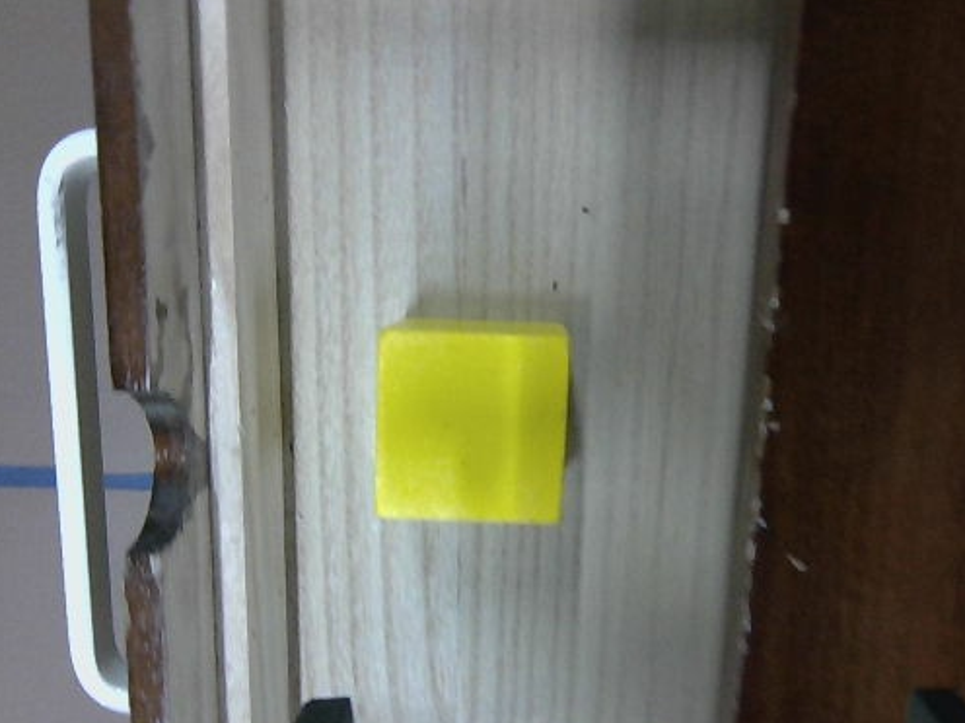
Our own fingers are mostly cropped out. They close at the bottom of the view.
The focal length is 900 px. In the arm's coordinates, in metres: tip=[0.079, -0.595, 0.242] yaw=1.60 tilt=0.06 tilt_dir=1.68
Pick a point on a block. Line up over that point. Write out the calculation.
Block: pixel (473, 422)
Spot straight below the gripper: (570, 526)
Offset right in the picture ≈ -0.028 m
Offset up in the picture ≈ 0.043 m
Picture right, in the arm's axes = (cos(yaw), sin(yaw)) = (cos(1.60), sin(1.60)) = (-0.029, 1.000)
Picture up, in the arm's axes = (-sin(yaw), cos(yaw)) = (-1.000, -0.029)
Move = offset right × picture right + offset up × picture up = -0.028 × (-0.029, 1.000) + 0.043 × (-1.000, -0.029) = (-0.042, -0.029) m
New position = tip + move = (0.079, -0.595) + (-0.042, -0.029) = (0.037, -0.624) m
Length of the move = √((-0.042)² + (-0.029)²) = 0.051 m
Lined up to begin with (within 0.02 m)? 0.051 ≥ 0.02, so no
